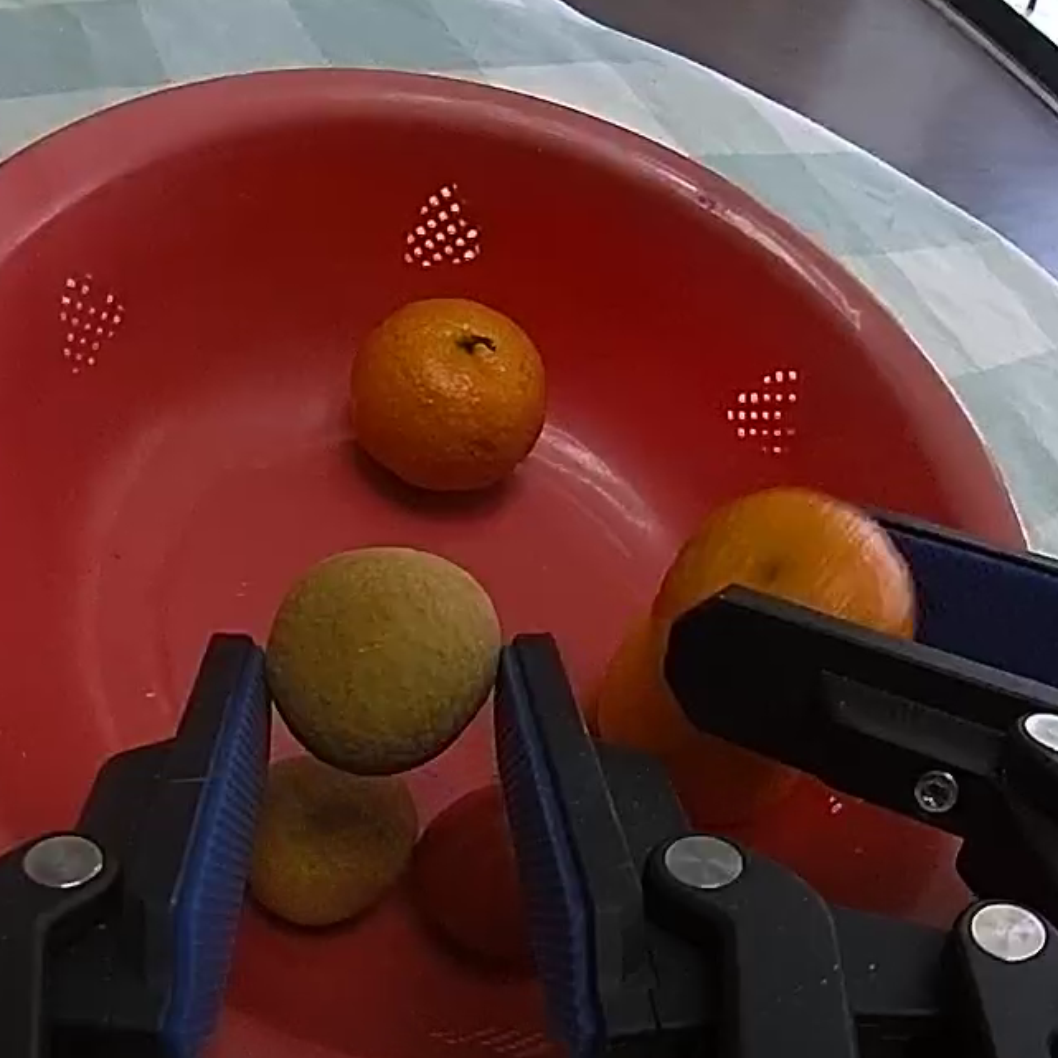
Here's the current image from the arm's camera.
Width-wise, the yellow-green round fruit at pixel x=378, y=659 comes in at 1.0 inches.
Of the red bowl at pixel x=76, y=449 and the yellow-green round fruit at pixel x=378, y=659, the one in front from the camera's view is the yellow-green round fruit.
